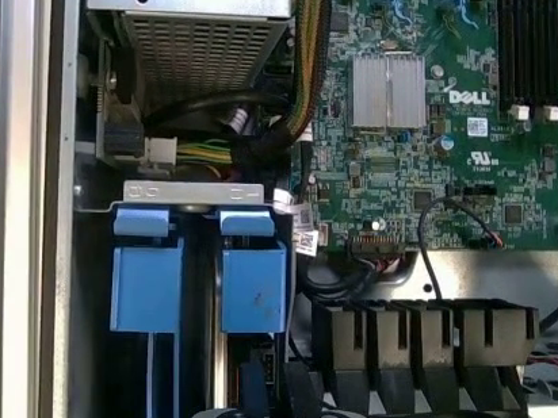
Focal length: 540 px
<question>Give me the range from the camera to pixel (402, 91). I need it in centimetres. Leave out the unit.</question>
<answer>30.7</answer>
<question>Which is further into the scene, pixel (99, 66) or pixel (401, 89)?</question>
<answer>pixel (401, 89)</answer>
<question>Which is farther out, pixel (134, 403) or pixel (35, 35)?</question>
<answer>pixel (35, 35)</answer>
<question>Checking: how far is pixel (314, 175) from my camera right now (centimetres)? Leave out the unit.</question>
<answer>31.1</answer>
